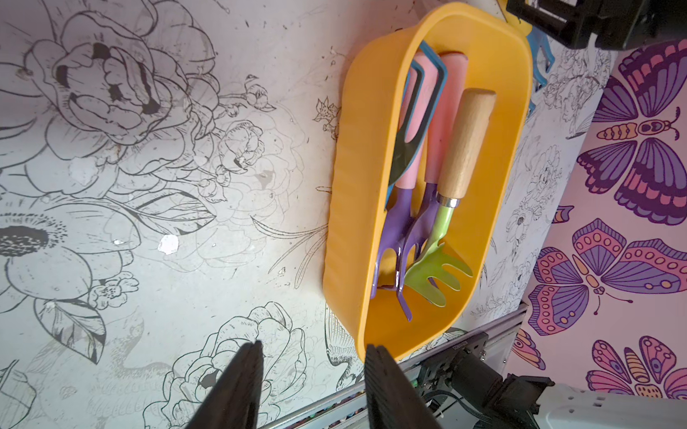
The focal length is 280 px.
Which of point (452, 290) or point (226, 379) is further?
point (452, 290)

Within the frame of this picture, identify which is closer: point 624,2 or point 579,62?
point 624,2

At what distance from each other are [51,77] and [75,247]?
0.258ft

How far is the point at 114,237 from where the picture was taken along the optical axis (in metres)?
0.144

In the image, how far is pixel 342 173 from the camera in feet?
0.675

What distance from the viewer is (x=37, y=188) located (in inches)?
4.63

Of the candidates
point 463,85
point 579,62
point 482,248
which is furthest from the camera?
point 579,62

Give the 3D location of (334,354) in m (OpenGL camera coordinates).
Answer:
(-0.011, -0.137, -0.301)

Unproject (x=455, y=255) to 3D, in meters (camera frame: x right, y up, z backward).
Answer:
(0.111, -0.038, -0.298)

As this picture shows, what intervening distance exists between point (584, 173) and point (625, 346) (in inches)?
12.08

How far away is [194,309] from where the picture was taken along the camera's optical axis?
0.187 m

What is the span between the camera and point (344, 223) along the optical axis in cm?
20.9

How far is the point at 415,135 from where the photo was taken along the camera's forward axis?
18.8 cm

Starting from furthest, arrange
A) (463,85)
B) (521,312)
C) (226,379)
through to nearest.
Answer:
(521,312)
(463,85)
(226,379)

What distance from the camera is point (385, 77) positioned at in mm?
158

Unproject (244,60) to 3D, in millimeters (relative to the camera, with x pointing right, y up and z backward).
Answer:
(-59, 85, -157)

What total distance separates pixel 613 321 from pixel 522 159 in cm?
39.4

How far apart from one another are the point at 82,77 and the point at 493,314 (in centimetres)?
65.2

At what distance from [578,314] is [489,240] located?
50.8cm

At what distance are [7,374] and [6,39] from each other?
0.156 m

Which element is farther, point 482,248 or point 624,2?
point 482,248

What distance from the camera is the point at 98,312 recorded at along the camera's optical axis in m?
0.150

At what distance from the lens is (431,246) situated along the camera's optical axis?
284 mm
